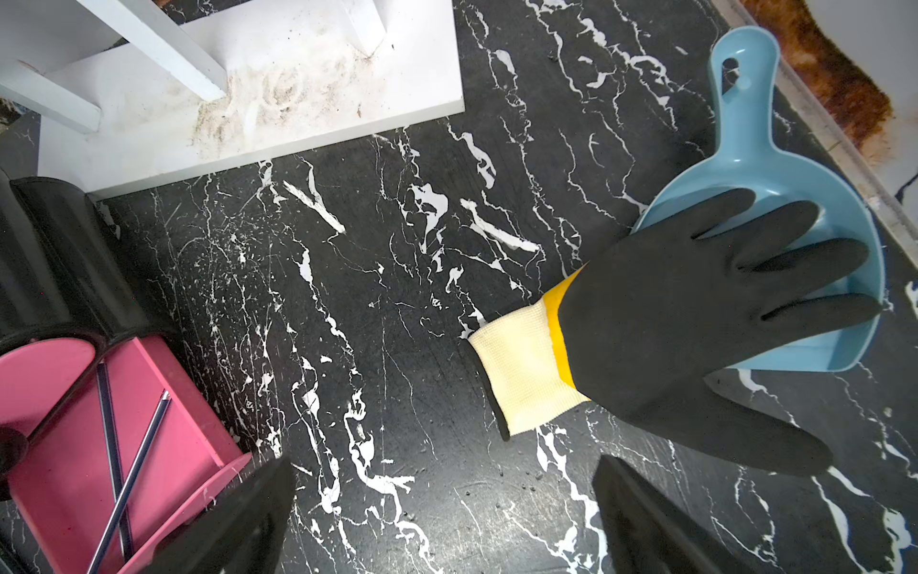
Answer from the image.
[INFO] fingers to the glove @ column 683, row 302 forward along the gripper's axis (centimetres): 11.8
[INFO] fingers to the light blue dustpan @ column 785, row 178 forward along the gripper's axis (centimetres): 15.4
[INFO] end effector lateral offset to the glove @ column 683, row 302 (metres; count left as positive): -0.150
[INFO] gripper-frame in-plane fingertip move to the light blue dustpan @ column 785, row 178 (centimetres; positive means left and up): -21.7, 5.6
